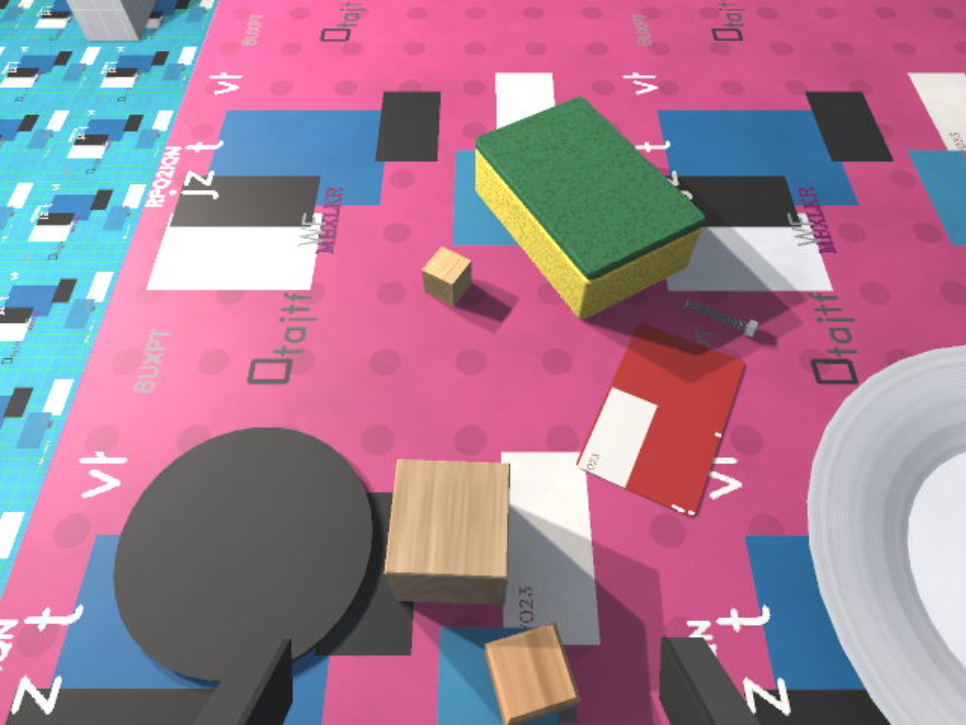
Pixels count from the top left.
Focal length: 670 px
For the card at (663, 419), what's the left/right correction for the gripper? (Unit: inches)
right: 3.4 in
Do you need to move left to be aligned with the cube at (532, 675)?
no
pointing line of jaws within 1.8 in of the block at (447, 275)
no
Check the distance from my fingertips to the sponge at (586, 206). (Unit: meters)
0.237 m
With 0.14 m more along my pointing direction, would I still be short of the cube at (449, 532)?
no
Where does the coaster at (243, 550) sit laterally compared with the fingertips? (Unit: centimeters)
left: 9.5 cm
